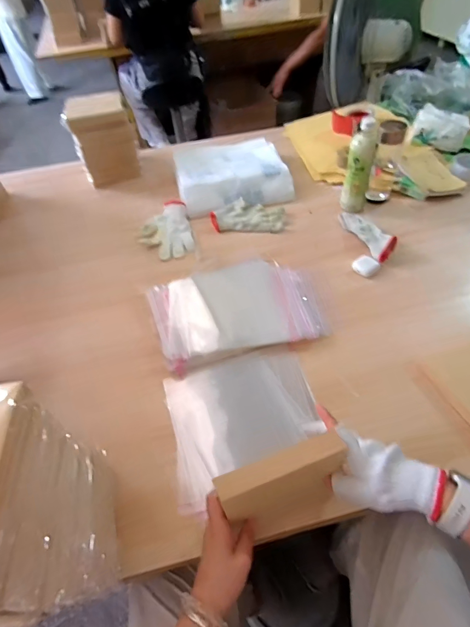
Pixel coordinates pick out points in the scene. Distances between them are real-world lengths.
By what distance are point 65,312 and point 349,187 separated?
2.395 feet

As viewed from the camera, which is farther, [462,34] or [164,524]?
[462,34]

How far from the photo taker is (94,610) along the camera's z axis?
40.80 inches

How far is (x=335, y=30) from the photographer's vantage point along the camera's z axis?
115.9 centimetres

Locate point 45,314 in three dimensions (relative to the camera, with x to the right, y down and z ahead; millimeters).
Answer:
(-403, 3, 762)

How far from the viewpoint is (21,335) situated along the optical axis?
28.45 inches

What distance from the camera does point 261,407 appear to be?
612 millimetres

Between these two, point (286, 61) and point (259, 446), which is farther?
point (286, 61)

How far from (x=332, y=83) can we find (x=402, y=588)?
1.408m

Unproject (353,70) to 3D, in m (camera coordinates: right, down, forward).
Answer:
(0.431, -0.887, 1.306)

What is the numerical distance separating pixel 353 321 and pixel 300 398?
0.638 feet

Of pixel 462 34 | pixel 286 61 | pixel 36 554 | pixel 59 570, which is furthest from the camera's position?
pixel 286 61

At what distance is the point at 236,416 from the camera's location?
615 millimetres

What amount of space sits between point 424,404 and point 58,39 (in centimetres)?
271.6

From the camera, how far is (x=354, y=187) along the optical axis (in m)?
0.879

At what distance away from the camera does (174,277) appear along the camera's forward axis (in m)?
0.811

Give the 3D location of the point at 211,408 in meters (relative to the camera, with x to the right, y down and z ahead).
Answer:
(-0.041, 0.165, 0.619)

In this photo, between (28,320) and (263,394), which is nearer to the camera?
(263,394)

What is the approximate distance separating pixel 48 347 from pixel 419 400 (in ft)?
2.300

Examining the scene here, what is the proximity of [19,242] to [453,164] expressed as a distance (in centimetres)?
122.6

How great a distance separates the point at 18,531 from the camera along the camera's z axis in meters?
0.277

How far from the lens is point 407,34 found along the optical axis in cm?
122.7

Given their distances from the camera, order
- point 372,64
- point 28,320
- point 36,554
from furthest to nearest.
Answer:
1. point 372,64
2. point 28,320
3. point 36,554
